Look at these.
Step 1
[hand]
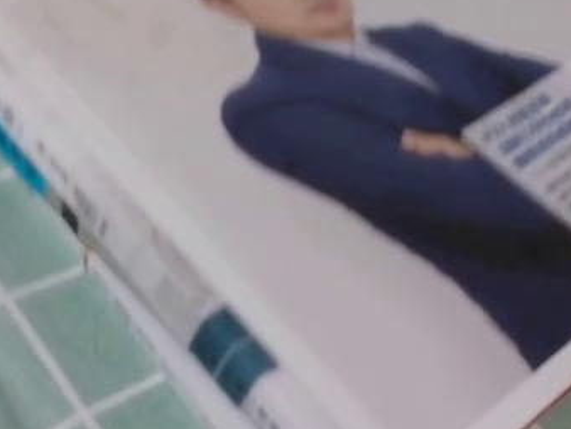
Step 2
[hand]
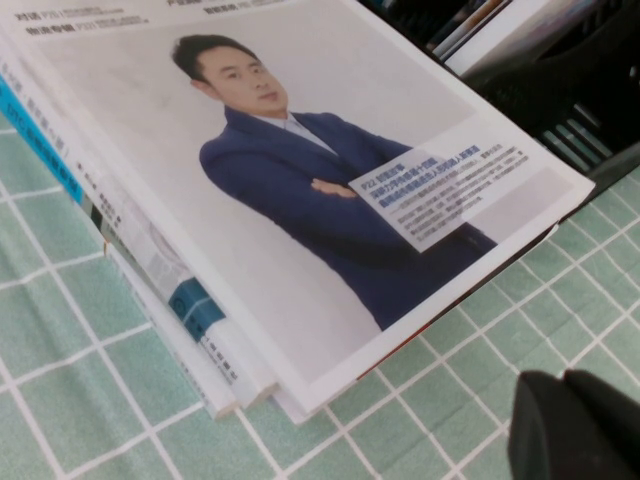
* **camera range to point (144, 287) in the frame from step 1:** 27 centimeters.
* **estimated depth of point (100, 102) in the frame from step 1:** 28 centimeters.
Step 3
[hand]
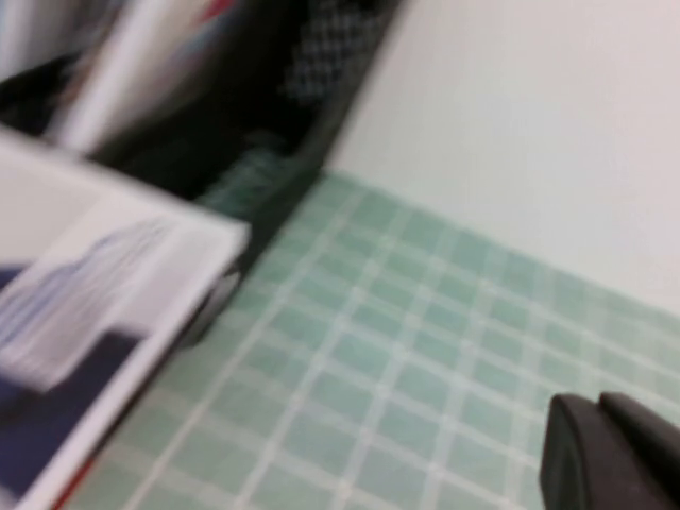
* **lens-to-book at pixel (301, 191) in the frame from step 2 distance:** 27 centimeters.
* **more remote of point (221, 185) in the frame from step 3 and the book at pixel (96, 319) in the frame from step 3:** Point (221, 185) in the frame from step 3.
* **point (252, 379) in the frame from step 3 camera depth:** 39 centimeters.
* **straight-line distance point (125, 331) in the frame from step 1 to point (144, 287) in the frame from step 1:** 6 centimeters.
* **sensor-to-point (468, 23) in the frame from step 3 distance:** 49 centimeters.
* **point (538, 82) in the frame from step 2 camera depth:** 39 centimeters.
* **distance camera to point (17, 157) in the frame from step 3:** 33 centimeters.
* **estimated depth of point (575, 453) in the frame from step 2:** 9 centimeters.
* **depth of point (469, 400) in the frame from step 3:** 44 centimeters.
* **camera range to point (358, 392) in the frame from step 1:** 24 centimeters.
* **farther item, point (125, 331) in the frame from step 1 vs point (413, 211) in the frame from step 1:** Point (125, 331) in the frame from step 1.
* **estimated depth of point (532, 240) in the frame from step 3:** 58 centimeters.
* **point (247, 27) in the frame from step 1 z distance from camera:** 31 centimeters.
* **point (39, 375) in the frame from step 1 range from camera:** 31 centimeters.
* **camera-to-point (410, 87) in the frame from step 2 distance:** 33 centimeters.
